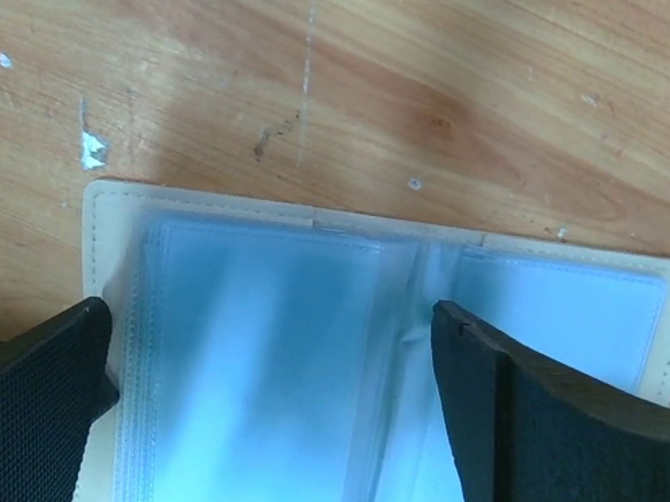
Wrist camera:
Estimate depth: the spot at pixel (46, 232). Roughly is fine. Write numbers in words. Answer: Fifteen centimetres.
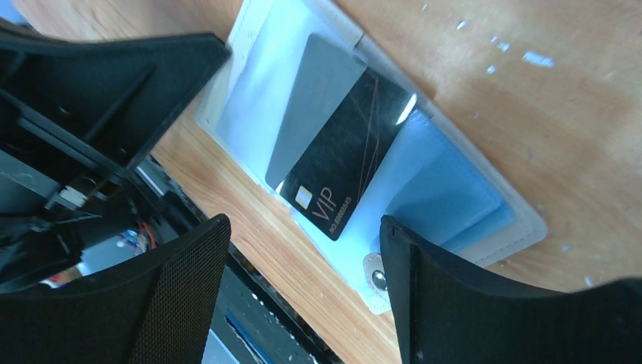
Estimate depth: the spot at pixel (365, 301). Roughly is fine. Write numbers in words. Answer: Nineteen centimetres.
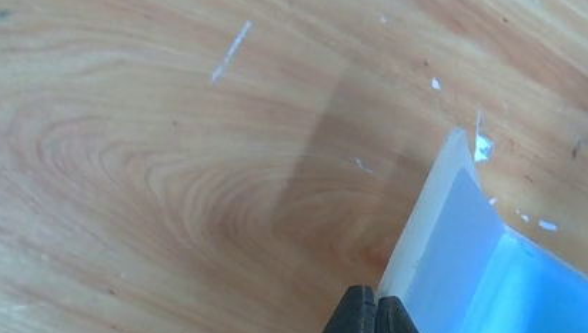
Estimate depth: the spot at pixel (72, 276). Roughly is fine. Write numbers in words. Answer: Nineteen centimetres.
